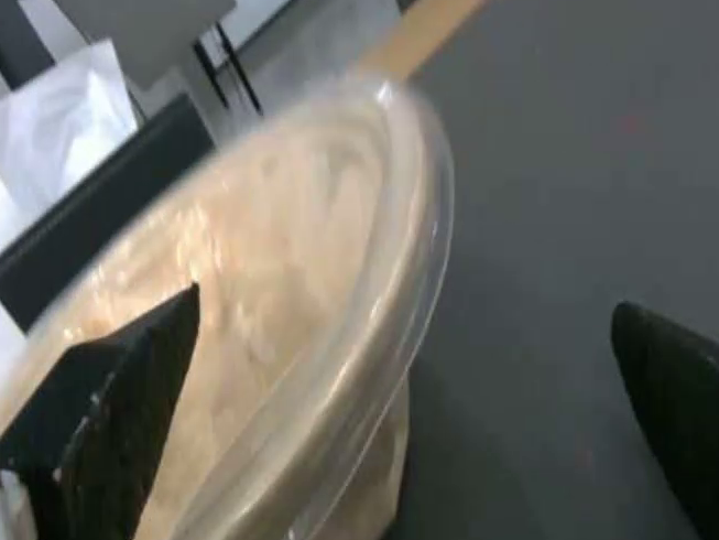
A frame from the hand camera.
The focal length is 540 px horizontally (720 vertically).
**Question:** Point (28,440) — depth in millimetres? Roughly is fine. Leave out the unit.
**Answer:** 80

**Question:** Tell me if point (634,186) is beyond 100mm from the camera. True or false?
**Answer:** true

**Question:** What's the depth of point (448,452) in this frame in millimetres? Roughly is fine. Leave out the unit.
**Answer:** 172

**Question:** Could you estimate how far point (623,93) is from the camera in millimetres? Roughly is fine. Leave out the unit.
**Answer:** 260

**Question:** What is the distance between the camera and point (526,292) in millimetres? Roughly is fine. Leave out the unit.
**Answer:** 204

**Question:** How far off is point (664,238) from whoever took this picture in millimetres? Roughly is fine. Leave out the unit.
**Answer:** 181

